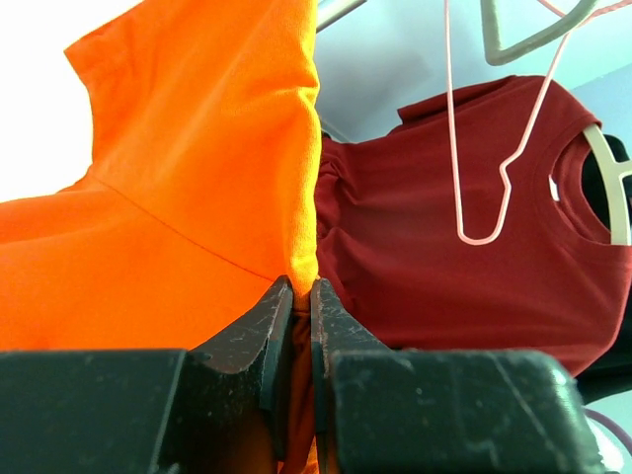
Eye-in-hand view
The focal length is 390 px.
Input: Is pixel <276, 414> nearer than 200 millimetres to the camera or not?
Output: Yes.
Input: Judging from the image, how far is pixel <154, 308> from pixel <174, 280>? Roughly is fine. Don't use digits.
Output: Fifteen millimetres.
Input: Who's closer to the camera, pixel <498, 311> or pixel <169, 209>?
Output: Pixel <169, 209>.
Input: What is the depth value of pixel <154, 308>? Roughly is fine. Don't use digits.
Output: One hundred seventy-four millimetres.
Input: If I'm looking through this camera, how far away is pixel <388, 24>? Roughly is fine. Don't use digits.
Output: Six hundred one millimetres.
